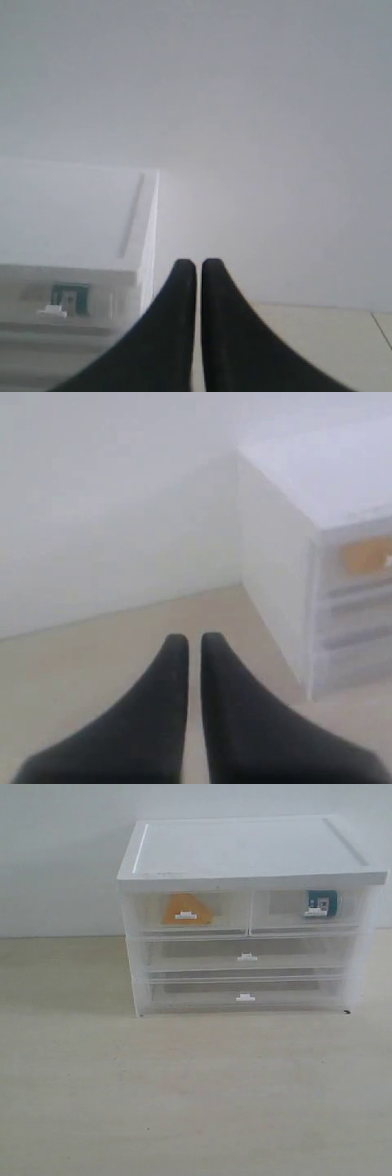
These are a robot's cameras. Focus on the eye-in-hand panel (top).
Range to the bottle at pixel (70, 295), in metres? 0.410
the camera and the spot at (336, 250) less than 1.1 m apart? yes
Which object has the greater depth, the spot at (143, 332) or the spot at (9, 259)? spot at (9, 259)
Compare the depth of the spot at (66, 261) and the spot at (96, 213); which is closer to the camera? spot at (66, 261)
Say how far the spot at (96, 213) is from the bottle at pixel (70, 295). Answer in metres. 0.114
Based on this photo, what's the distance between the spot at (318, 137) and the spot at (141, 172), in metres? 0.254
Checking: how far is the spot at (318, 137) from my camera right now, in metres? 0.544
